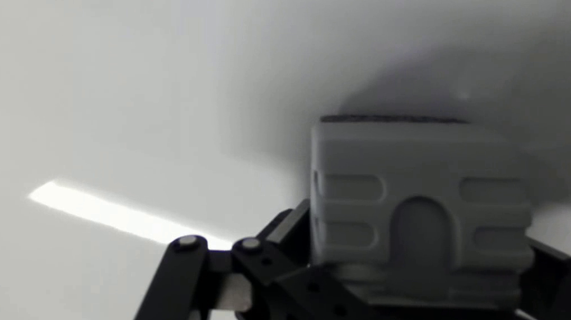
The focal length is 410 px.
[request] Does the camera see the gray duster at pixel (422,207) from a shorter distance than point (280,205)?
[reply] Yes
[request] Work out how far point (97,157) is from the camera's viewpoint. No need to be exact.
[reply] 20 cm
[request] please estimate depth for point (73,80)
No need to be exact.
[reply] 18 cm
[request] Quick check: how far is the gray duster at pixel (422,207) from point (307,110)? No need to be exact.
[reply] 7 cm
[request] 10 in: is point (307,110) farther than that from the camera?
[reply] No
